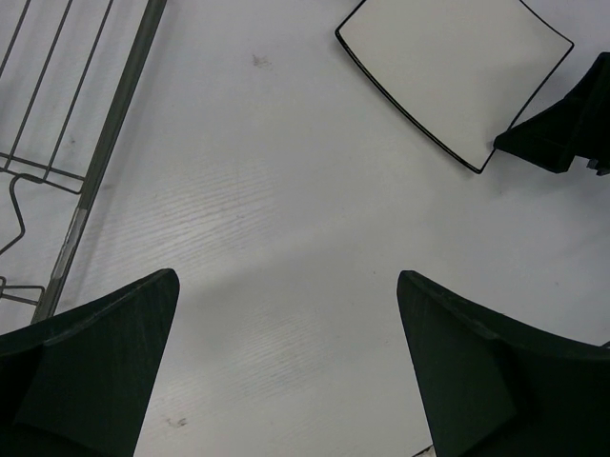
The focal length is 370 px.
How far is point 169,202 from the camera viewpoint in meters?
0.348

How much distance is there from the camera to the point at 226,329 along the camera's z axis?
353mm

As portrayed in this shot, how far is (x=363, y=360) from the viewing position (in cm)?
38.0

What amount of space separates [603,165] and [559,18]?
24.3cm

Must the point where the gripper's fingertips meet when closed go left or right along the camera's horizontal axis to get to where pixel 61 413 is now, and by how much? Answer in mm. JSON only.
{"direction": "left", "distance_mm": 46}

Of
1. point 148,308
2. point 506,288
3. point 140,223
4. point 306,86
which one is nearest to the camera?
point 148,308

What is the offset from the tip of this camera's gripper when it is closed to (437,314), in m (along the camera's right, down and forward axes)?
(0.045, 0.006, -0.043)

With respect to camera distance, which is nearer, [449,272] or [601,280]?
[449,272]

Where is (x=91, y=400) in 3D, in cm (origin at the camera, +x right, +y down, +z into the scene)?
(-5.1, 4.1, 9.0)

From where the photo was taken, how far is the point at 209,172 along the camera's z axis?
0.358m

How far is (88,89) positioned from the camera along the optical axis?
0.336m

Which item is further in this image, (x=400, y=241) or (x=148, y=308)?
(x=400, y=241)

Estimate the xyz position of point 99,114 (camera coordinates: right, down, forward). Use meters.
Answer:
(-0.185, -0.110, 0.338)

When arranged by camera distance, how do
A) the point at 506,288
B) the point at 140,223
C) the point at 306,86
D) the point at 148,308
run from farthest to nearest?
the point at 506,288, the point at 306,86, the point at 140,223, the point at 148,308

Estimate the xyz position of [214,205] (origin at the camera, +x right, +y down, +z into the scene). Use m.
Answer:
(-0.082, -0.028, 0.357)

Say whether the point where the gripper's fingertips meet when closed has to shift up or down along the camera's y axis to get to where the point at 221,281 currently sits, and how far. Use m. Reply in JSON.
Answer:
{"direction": "down", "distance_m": 0.028}

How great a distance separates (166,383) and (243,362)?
7.2 cm

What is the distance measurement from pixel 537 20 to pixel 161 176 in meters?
0.480

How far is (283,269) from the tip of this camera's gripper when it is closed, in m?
0.219

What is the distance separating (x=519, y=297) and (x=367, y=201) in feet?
0.698

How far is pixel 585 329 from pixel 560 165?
227 mm

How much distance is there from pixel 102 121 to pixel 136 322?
0.291 metres

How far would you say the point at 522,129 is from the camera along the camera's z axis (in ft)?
1.199

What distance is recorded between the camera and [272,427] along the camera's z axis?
35.6cm

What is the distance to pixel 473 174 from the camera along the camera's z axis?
420mm

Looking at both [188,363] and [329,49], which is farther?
[329,49]

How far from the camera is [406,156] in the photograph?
0.403m
